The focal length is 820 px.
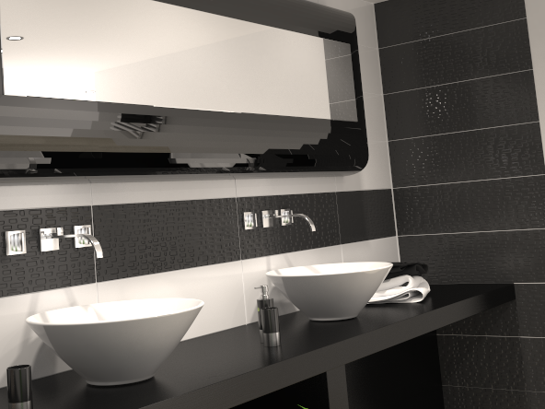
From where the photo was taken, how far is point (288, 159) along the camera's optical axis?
3.67 m

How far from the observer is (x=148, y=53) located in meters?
2.88

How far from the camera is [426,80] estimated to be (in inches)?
185

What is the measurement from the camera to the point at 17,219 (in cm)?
270

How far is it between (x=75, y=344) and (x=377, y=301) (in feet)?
6.34

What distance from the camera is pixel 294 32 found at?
12.0ft

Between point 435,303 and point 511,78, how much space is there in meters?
1.37

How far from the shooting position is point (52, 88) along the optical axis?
2.52 m

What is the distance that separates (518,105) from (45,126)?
110 inches

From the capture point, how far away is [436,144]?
4700 millimetres

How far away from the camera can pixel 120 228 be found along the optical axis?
307 cm

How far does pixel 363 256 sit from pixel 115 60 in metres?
2.21

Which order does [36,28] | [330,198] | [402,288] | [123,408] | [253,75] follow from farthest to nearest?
[330,198], [402,288], [253,75], [36,28], [123,408]

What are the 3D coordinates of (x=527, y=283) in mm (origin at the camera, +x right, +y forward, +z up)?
(1346, 4451, -408)

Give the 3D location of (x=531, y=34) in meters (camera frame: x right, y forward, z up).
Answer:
(1.38, 4.36, 0.91)

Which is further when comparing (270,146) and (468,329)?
(468,329)

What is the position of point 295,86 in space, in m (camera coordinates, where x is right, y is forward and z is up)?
(0.11, 3.65, 0.53)

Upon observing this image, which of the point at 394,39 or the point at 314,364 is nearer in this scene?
the point at 314,364

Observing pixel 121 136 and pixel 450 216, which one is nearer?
pixel 121 136

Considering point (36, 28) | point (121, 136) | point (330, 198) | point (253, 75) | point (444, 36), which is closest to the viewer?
point (36, 28)

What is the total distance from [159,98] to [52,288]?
0.76m

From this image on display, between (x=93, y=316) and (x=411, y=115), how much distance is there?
2586 mm

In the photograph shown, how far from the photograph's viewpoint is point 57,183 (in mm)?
2806
